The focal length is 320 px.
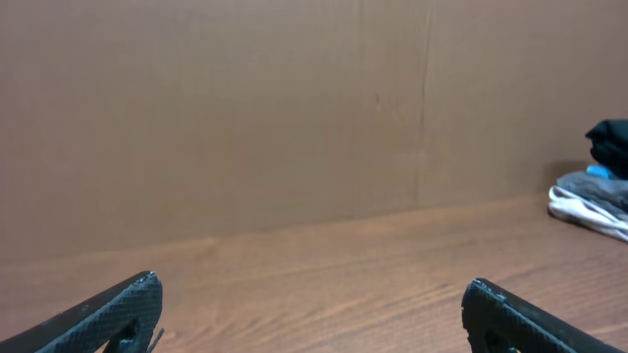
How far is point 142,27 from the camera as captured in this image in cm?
48.5

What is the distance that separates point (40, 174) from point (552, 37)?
0.994 m

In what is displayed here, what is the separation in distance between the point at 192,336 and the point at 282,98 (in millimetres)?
390

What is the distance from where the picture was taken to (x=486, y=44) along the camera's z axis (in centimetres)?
62.3

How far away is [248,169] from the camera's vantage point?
1.949 feet

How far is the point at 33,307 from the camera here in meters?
0.442

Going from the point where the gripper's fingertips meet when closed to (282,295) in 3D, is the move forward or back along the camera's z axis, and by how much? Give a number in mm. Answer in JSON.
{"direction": "forward", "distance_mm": 348}

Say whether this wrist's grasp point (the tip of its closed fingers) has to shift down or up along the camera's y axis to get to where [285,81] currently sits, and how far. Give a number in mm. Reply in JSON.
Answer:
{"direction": "up", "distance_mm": 201}

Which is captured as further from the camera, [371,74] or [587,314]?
[371,74]

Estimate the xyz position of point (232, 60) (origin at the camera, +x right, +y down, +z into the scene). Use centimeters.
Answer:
(-13.8, -19.4, 52.8)

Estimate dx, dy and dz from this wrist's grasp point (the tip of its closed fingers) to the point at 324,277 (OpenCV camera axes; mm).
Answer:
(15, 117, 387)

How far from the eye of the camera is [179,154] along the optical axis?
558mm

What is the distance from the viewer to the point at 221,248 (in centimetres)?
57.9

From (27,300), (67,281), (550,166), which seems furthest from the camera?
(550,166)

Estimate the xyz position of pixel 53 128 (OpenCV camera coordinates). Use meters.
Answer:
(-0.418, -0.077, 0.504)

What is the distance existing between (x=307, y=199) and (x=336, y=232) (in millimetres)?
87

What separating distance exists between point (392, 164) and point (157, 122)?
0.446m

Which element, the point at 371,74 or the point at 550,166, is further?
the point at 550,166

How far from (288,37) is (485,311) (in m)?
0.534

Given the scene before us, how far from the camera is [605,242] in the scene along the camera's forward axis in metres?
0.533

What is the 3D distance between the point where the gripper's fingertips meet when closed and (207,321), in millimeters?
366

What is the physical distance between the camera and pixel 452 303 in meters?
0.413

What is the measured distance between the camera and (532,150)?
72.6 cm

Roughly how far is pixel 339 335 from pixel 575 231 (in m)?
0.499

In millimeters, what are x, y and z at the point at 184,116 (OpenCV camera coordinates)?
(-221, -104, 540)

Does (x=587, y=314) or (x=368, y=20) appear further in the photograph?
(x=368, y=20)

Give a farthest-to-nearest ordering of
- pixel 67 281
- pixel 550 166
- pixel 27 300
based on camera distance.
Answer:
pixel 550 166 → pixel 67 281 → pixel 27 300
